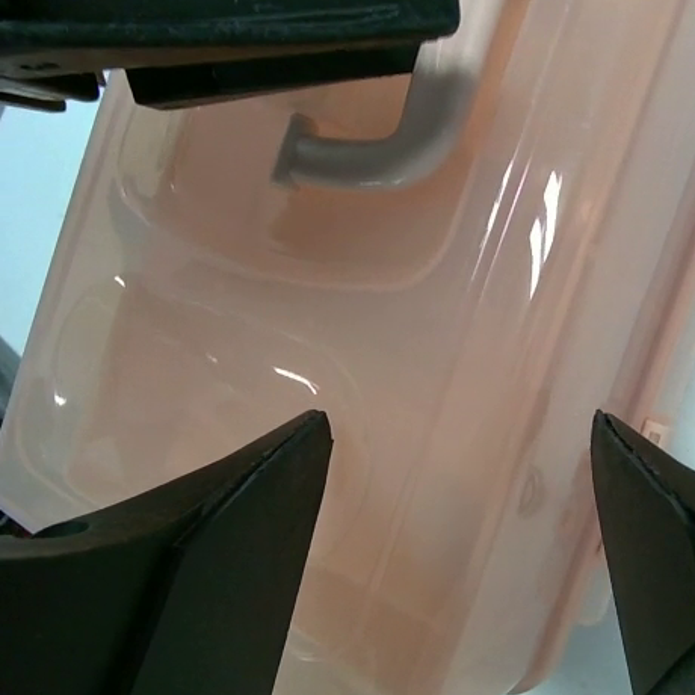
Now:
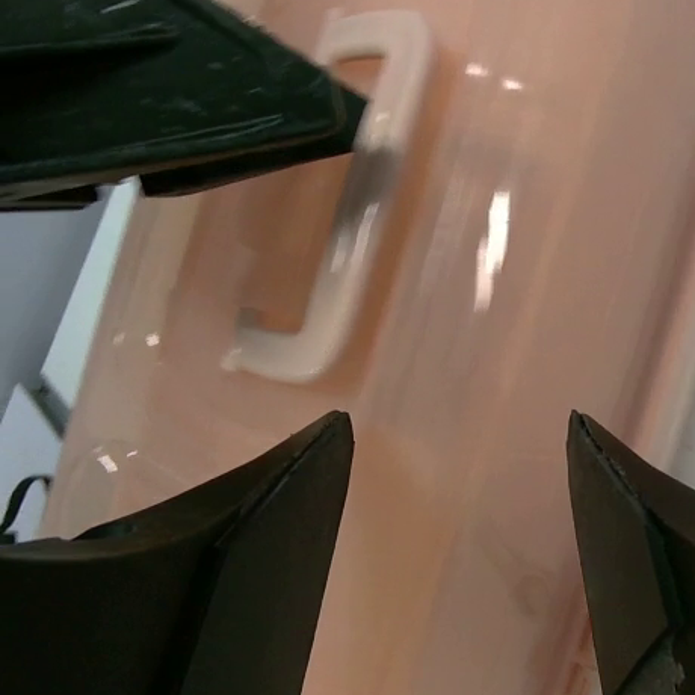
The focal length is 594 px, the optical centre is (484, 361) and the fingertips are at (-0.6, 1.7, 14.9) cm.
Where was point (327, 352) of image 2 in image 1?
[419, 166]
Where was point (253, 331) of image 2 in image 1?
[314, 141]
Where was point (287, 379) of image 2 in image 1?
[361, 189]
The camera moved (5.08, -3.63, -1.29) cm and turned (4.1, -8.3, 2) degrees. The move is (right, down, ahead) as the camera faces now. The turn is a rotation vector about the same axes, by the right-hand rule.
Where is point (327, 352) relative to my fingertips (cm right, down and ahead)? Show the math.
Same point in image 1: (419, 166)
Lens distortion: small
Without the rotation = (419, 166) rotated by (-4.1, 8.3, -2) degrees = (500, 214)
Shift in x = 500 - 327 = 173 px
Pixels from centre = 500 - 484 = 16 px
Depth = (focal length · move right - pixels from centre · move ahead) / shift = (594 · 5.08 - 16 · (-1.29)) / 173 = (3017.52 - (-20.64)) / 173 = 3038.16 / 173 = 17.6 cm
Right of the camera = (x - centre x) · depth / focal length = (327 - 484) · 17.6 / 594 = -4.7 cm
Down from the camera = (y - centre y) · depth / focal length = (352 - 361) · 17.6 / 594 = -0.3 cm
Offset = (right, down, depth) - fingertips = (-4.7, -0.3, 17.6) - (-0.6, 1.7, 14.9) = (-4.1, -2.0, 2.7) cm
Between the fingers? no
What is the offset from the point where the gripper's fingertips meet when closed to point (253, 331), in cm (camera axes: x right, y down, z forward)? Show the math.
Same point in image 1: (314, 141)
Lens distortion: small
Without the rotation = (314, 141) rotated by (-4.1, 8.3, -2) degrees = (400, 198)
Shift in x = 400 - 253 = 147 px
Pixels from centre = 400 - 484 = -84 px
Depth = (focal length · move right - pixels from centre · move ahead) / shift = (594 · 5.08 - (-84) · (-1.29)) / 147 = (3017.52 - 108.36) / 147 = 2909.16 / 147 = 19.8 cm
Right of the camera = (x - centre x) · depth / focal length = (253 - 484) · 19.8 / 594 = -7.7 cm
Down from the camera = (y - centre y) · depth / focal length = (331 - 361) · 19.8 / 594 = -1.0 cm
Offset = (right, down, depth) - fingertips = (-7.7, -1.0, 19.8) - (-0.6, 1.7, 14.9) = (-7.1, -2.7, 4.9) cm
Between the fingers? no
